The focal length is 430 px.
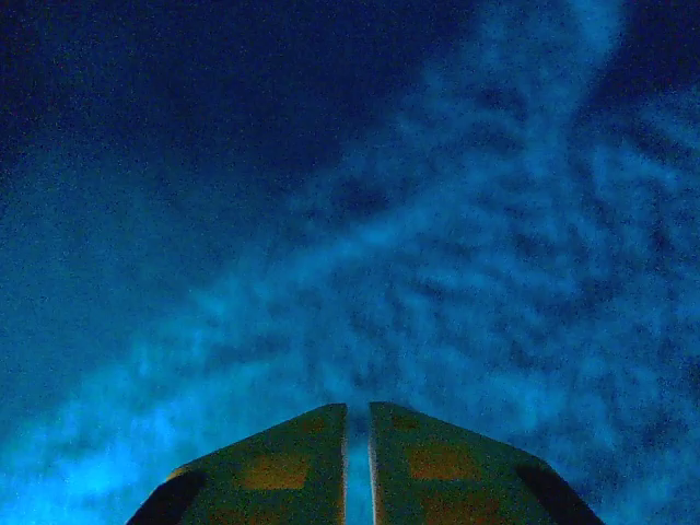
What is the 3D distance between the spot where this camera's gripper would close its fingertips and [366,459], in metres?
0.04

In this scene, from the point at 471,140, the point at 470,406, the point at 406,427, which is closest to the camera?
the point at 406,427

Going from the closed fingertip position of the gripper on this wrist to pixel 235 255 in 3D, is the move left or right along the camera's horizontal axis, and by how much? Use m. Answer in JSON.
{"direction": "left", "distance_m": 0.038}

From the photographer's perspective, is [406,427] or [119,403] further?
[119,403]

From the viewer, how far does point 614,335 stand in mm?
123

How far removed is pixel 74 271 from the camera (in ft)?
0.44

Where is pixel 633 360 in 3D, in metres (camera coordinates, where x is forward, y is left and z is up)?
(0.120, -0.080, -0.028)

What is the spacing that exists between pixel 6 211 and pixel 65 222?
0.072 feet

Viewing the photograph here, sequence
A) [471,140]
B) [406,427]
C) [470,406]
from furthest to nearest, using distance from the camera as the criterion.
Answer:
[471,140]
[470,406]
[406,427]

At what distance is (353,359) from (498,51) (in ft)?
0.39

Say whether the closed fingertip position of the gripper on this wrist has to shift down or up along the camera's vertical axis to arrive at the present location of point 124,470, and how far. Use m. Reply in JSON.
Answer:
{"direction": "down", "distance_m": 0.025}

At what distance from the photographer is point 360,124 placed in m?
0.15

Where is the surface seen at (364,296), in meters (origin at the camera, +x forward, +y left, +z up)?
(0.128, -0.003, -0.010)

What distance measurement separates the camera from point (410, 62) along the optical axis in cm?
15.3

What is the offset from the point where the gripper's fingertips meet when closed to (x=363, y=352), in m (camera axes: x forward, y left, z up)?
(0.031, -0.002, 0.009)

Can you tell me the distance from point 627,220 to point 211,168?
0.14 metres

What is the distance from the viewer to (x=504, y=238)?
13.2 centimetres

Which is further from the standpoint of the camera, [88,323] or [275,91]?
[275,91]

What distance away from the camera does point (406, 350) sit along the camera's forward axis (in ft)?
0.41

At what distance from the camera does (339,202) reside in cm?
13.9

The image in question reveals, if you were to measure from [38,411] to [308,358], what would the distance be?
0.270 feet

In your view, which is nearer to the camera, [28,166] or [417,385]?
[417,385]

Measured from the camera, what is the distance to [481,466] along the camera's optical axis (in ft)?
0.22

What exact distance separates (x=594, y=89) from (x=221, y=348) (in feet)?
0.50

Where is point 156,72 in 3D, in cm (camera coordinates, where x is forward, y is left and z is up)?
(15.6, 7.2, 7.0)

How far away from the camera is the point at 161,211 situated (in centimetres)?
14.0

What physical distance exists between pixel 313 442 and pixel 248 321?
63mm
